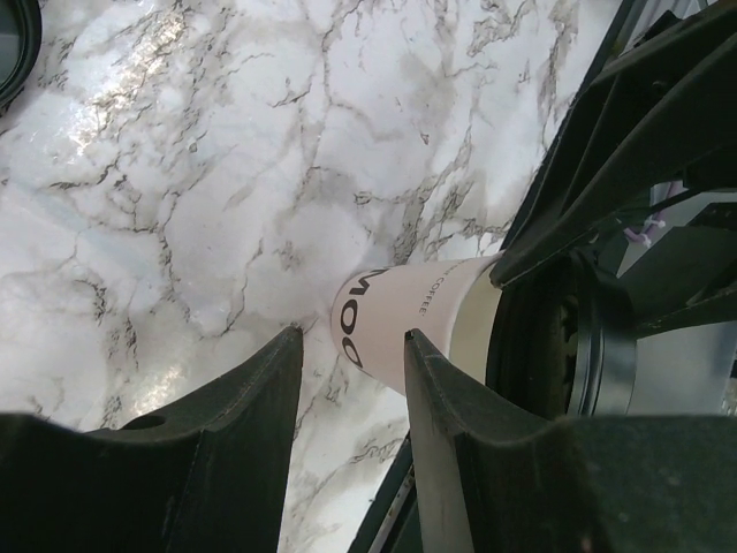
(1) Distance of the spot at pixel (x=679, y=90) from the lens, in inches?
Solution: Somewhere near 4.0 in.
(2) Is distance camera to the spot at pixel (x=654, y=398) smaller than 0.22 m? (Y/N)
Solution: N.
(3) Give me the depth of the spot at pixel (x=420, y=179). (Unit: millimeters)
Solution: About 307 mm.
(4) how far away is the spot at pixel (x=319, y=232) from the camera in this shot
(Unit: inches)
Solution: 10.4 in or so.
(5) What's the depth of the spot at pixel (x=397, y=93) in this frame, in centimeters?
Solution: Roughly 29.3 cm.
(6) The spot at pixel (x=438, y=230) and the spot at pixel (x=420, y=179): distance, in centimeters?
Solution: It comes to 3.8 cm.
